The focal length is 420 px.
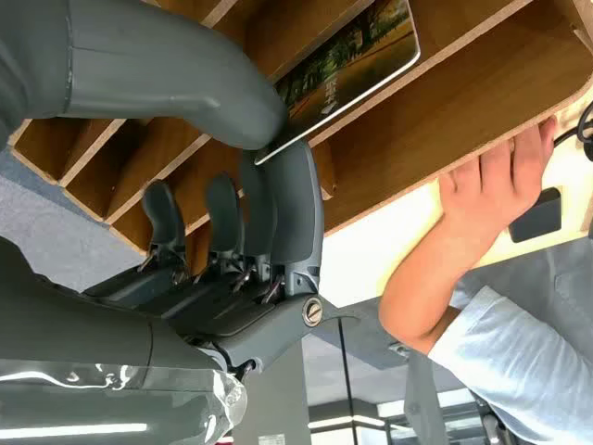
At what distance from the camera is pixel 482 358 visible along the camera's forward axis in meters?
0.449

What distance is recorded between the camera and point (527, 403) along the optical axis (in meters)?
0.431

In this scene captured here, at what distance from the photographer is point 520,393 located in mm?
434

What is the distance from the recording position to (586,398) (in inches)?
16.45

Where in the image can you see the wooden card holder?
(473, 103)

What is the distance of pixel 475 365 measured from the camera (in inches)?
17.77
